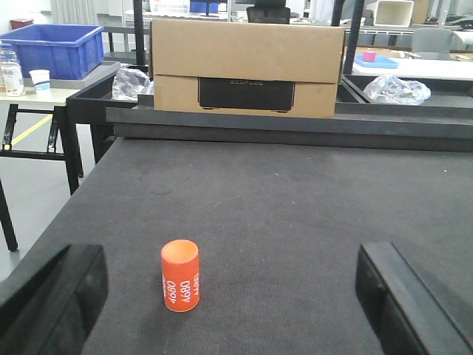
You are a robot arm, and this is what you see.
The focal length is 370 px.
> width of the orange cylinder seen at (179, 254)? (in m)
0.044 metres, roughly.
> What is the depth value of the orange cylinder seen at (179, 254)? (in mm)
444 millimetres.
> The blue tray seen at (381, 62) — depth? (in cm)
The blue tray seen at (381, 62) sits about 228.3 centimetres away.
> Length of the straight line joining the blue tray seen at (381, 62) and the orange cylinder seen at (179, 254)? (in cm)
About 221.3 centimetres, straight-line.
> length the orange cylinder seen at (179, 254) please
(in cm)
around 8.9 centimetres
